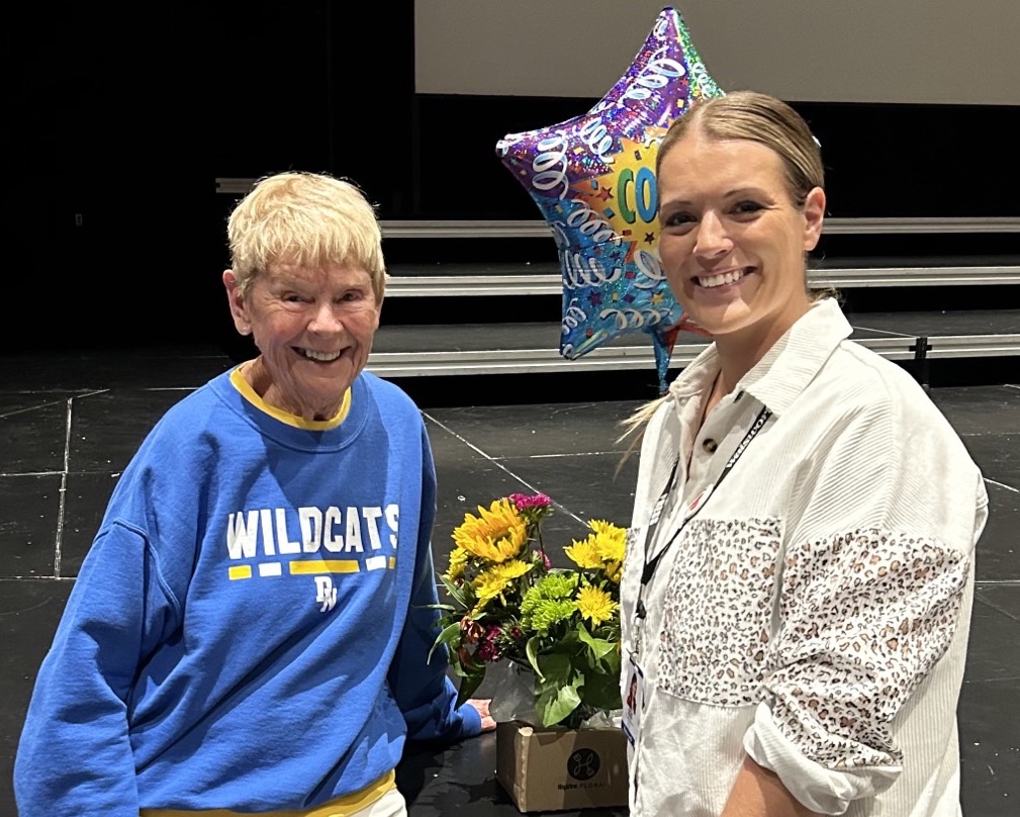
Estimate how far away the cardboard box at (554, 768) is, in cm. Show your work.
Opposite edges: (496, 768), (627, 768)
Physical size ≈ 20.7 cm
Apparent size = 627 - 496 = 131 px
Focal length ≈ 1290 px
Depth = focal length × physical size / apparent size = 1290 × 20.7 / 131 = 203.8 cm
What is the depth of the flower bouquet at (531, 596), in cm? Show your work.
Opposite edges: (543, 494), (543, 728)
Physical size ≈ 35.8 cm
Apparent size = 728 - 494 = 234 px
Depth = focal length × physical size / apparent size = 1290 × 35.8 / 234 = 197.4 cm
